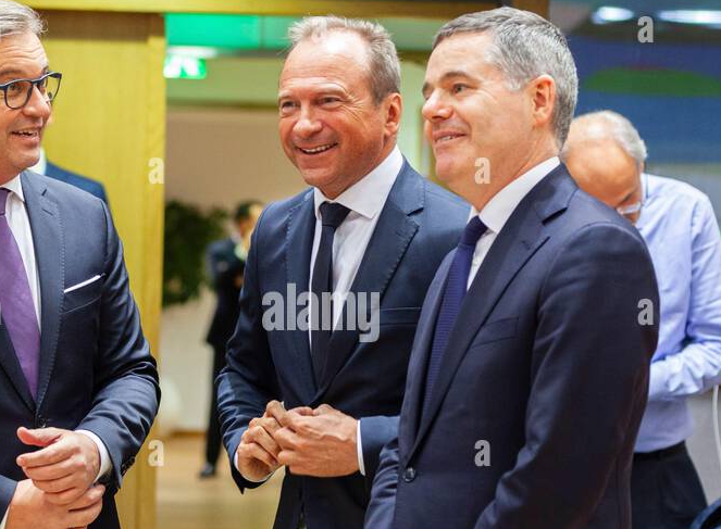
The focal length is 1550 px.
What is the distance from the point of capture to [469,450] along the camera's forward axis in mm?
2369

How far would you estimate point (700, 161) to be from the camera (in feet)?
16.1

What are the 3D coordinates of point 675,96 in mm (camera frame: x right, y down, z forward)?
(986, -525, 4926)

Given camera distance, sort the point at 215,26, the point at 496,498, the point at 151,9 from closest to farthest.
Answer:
1. the point at 496,498
2. the point at 151,9
3. the point at 215,26

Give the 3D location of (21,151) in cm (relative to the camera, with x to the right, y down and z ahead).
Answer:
(-60, -20, 275)

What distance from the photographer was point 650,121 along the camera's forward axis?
16.2 feet

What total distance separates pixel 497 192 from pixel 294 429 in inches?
23.2

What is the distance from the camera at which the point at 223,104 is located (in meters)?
15.1

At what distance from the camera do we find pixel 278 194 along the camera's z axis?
16.1 metres

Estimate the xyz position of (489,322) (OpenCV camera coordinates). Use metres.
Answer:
(0.20, 0.09, 2.37)

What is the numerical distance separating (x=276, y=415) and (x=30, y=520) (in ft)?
1.59

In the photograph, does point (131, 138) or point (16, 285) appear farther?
point (131, 138)

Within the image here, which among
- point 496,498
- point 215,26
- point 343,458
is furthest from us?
point 215,26

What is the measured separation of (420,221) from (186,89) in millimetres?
11768

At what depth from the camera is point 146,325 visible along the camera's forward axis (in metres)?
5.64

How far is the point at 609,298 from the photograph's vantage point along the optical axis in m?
2.29

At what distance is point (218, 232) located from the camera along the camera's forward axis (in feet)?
50.9

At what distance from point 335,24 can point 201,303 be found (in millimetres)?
12968

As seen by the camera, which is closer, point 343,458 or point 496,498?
point 496,498

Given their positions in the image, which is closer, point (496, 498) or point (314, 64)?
point (496, 498)

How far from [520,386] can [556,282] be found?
0.17 metres

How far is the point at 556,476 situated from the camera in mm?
2243

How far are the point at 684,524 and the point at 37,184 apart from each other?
2.15 meters
